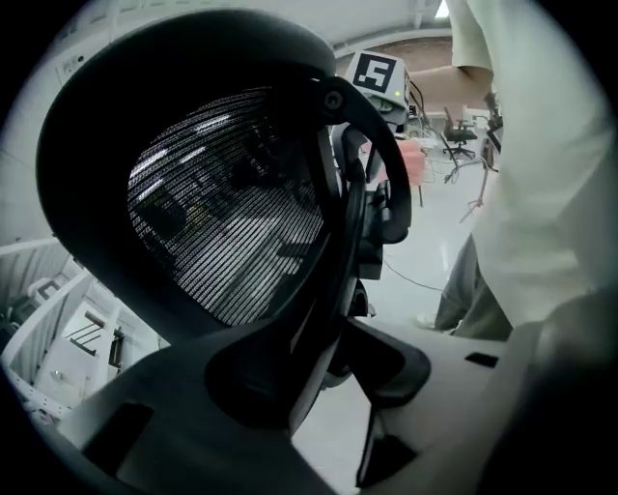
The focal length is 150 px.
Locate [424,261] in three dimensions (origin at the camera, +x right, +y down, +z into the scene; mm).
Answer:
(957, 126, 1056)

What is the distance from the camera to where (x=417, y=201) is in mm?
1501

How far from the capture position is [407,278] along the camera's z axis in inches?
40.59

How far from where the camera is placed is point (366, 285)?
114.2 centimetres

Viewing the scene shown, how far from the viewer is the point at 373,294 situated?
1.069 m

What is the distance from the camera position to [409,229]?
1.319m

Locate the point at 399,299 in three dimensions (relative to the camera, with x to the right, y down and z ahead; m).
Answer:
(0.653, 0.393, 0.959)

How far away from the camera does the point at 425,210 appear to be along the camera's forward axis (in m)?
1.380

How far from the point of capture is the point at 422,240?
1.187 m

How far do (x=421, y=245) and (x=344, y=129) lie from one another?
137.4cm

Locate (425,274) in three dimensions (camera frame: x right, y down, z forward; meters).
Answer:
(0.912, 0.220, 0.987)

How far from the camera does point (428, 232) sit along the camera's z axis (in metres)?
1.208

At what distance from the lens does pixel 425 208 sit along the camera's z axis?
1.395 metres

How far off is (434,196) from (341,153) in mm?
1974
